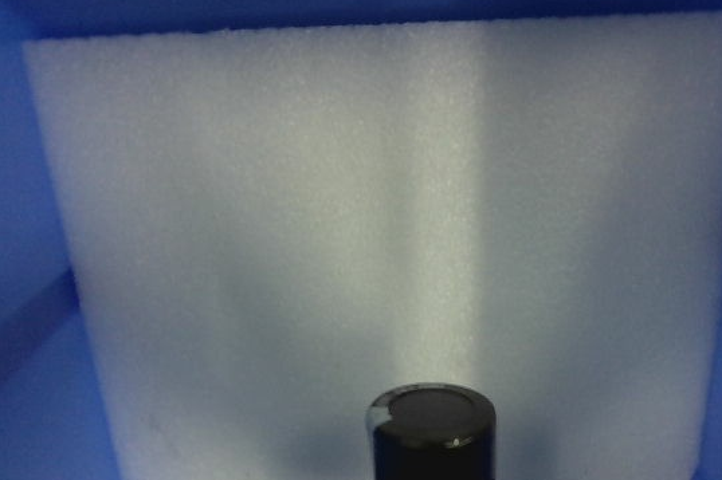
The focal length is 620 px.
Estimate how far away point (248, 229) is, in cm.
17.8
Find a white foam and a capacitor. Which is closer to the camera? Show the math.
White foam: at (360, 201), depth ≈ 17.9 cm
Capacitor: at (431, 464), depth ≈ 13.7 cm
Depths: 13.7 < 17.9
Closer to the camera: capacitor
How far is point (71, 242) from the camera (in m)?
0.174
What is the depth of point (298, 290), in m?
0.186
